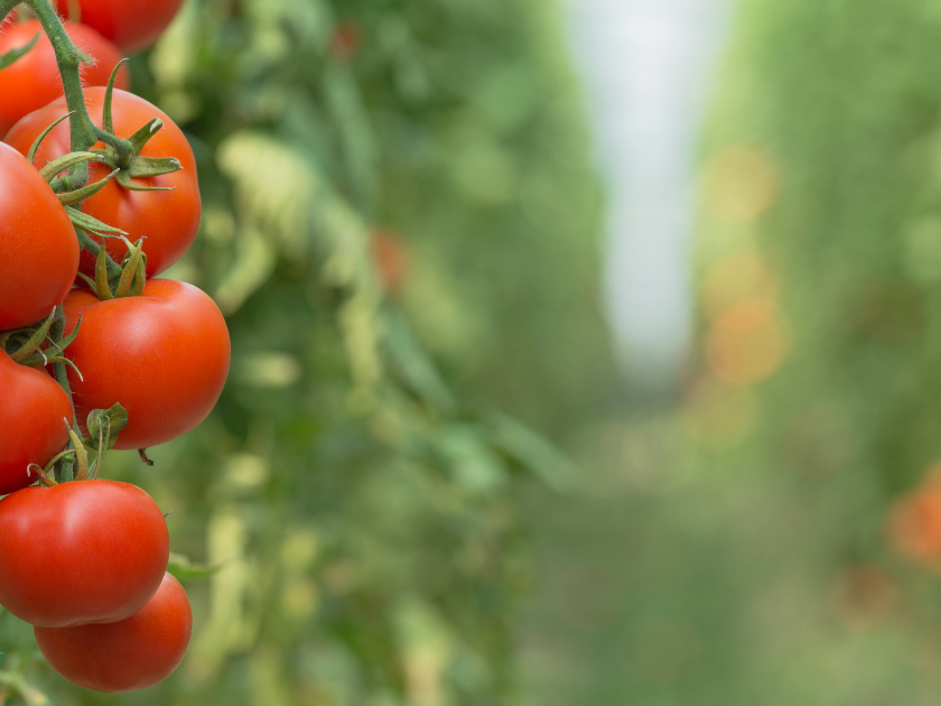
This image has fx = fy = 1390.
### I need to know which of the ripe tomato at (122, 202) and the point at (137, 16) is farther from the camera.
the point at (137, 16)

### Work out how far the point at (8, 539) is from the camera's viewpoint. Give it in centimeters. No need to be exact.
approximately 42 cm

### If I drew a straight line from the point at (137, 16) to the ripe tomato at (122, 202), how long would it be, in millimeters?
approximately 148 mm

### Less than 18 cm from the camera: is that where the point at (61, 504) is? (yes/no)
no

